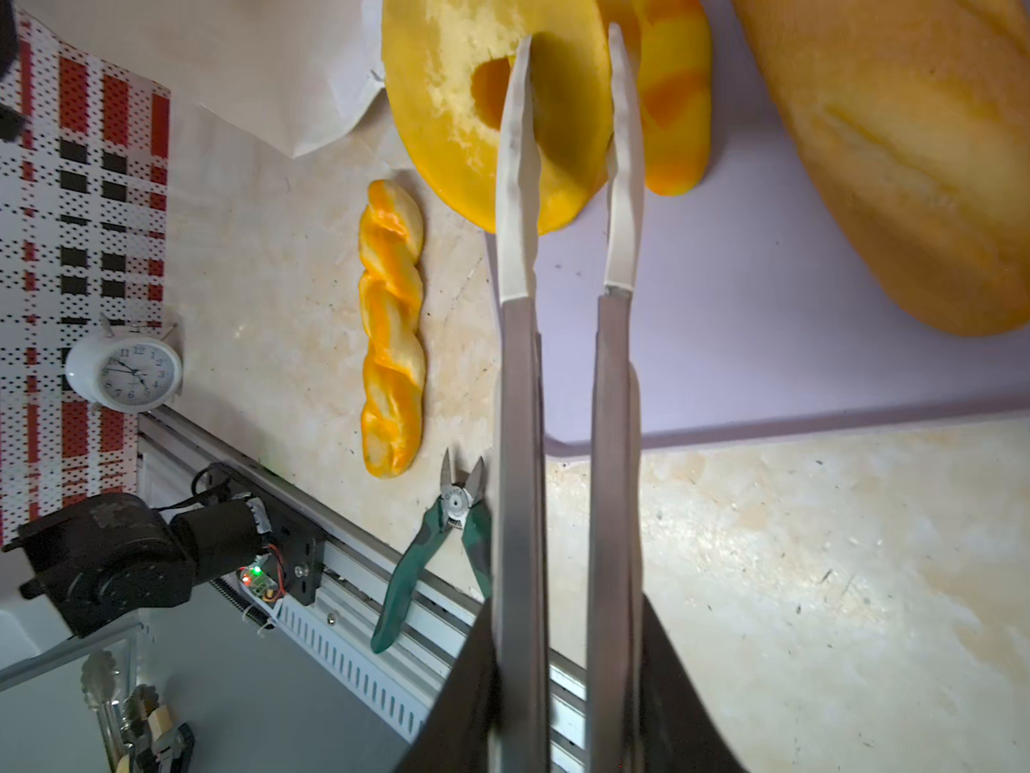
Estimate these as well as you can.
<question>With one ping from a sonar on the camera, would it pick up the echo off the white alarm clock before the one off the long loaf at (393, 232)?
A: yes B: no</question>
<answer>B</answer>
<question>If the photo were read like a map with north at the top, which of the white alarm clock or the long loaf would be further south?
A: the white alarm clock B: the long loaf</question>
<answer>A</answer>
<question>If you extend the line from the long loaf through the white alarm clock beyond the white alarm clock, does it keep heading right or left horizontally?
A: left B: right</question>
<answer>A</answer>
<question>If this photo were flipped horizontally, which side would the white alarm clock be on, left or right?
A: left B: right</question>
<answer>B</answer>
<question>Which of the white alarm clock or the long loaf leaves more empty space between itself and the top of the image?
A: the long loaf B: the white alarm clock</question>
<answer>B</answer>
